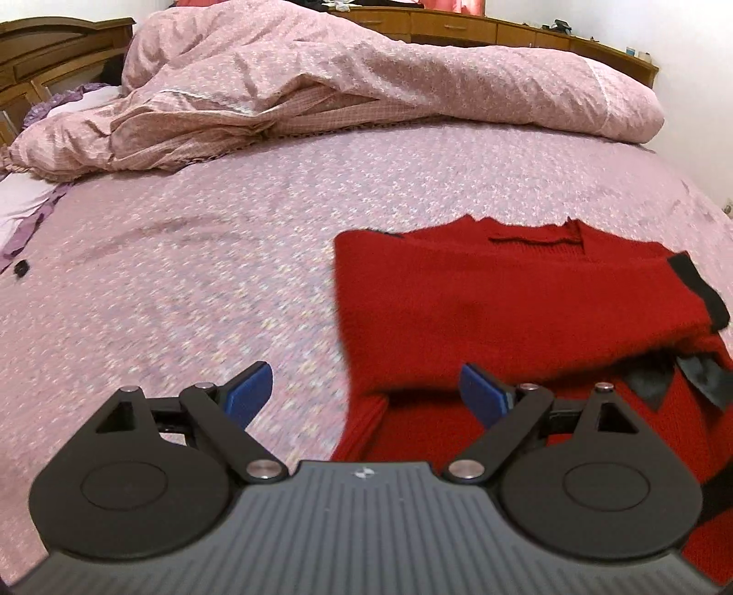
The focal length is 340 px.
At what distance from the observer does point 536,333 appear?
218 millimetres

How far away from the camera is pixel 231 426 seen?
0.074 meters

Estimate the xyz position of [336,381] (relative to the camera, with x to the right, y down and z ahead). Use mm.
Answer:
(-21, 64, 230)

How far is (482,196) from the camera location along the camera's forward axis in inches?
16.39

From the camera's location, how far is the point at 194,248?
34.0 cm

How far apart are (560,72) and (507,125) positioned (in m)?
0.237

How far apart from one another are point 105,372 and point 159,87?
0.562 m

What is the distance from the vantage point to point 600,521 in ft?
0.124

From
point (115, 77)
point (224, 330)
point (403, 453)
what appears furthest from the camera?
point (115, 77)

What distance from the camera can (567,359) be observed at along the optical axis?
20.0cm

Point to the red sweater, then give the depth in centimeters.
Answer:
[504,297], 24.5 centimeters

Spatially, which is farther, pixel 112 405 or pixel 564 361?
pixel 564 361

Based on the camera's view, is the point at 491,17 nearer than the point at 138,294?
No

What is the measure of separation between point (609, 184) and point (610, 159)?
0.153m

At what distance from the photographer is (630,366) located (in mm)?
210

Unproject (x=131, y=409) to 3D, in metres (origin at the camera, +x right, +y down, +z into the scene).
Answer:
(-0.066, 0.034, 0.076)

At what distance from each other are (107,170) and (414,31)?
79.48 inches

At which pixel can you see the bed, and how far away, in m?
[183, 274], 0.310 m

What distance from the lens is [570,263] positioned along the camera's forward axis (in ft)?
0.919
